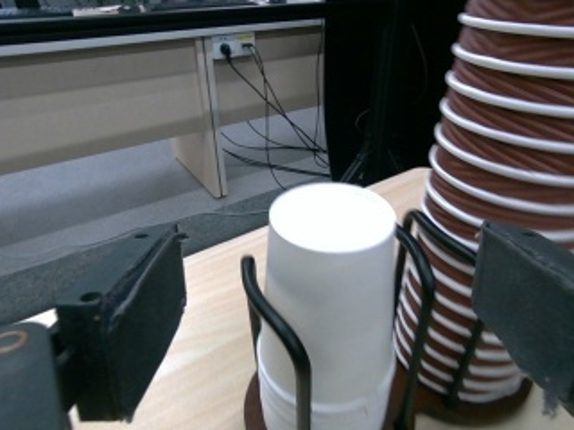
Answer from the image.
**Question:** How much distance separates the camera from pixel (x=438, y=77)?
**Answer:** 1.2 m

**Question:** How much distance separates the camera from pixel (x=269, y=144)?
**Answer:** 2.1 m

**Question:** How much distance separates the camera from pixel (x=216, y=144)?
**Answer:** 1.6 m

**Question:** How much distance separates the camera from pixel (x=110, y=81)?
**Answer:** 1.3 m

